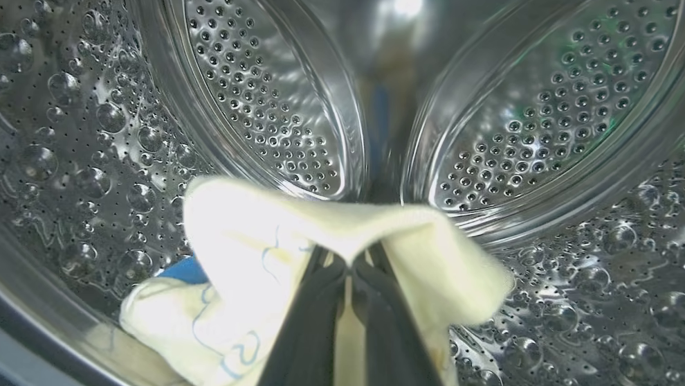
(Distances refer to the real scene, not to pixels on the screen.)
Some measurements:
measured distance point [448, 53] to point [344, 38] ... 9 centimetres
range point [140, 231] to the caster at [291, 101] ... Not in the image
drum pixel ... [562, 74]
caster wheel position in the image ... Not in view
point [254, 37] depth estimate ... 31 centimetres
